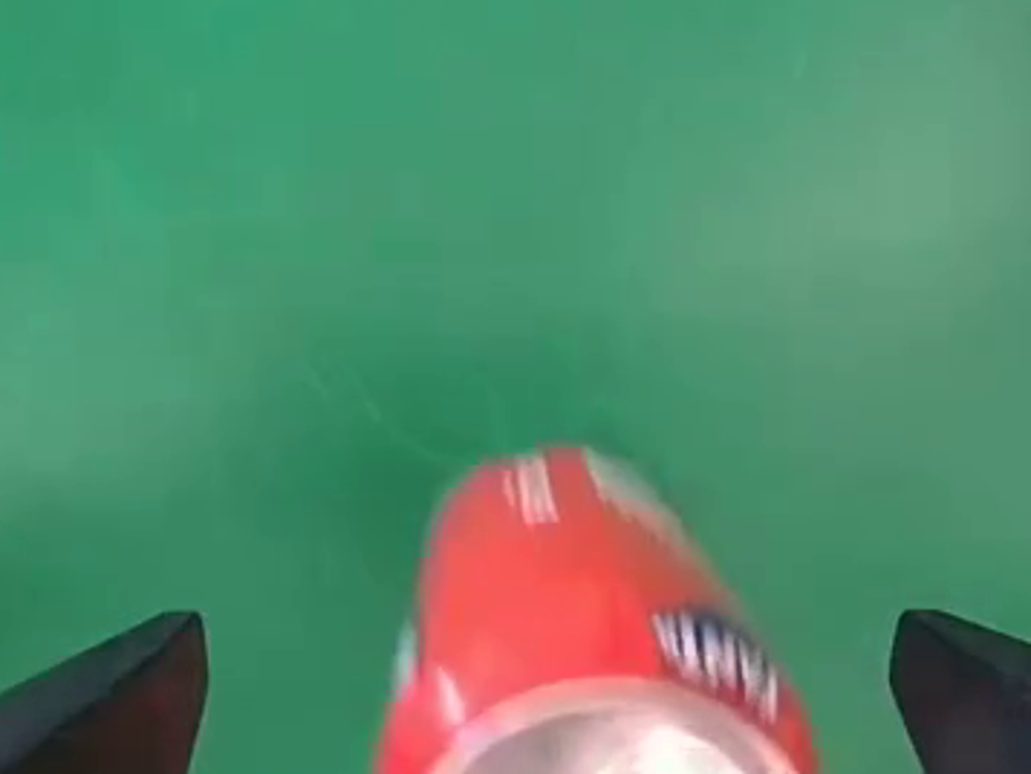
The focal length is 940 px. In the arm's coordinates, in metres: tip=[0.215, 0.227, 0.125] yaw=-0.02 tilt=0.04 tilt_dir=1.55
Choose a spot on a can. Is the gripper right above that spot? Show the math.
Can: pixel (593, 752)
Going straight down, the gripper lands at: (561, 595)
Error right in the image: about 0.003 m
Error up in the image: about -0.015 m
Image right, in the arm's axes = (cos(yaw), sin(yaw)) = (cos(-0.02), sin(-0.02)) = (1.000, -0.020)
Image up, in the arm's axes = (-sin(yaw), cos(yaw)) = (0.020, 1.000)
Move = error right * image right + error up * image up = 0.003 * (1.000, -0.020) + (-0.015) * (0.020, 1.000) = (0.003, -0.015) m
Goal = tip + move = (0.215, 0.227) + (0.003, -0.015) = (0.218, 0.212) m
Distance to move = sqrt(0.003^2 + (-0.015)^2) = 0.015 m
Lined up (within 0.02 m)? 0.015 < 0.02, so yes
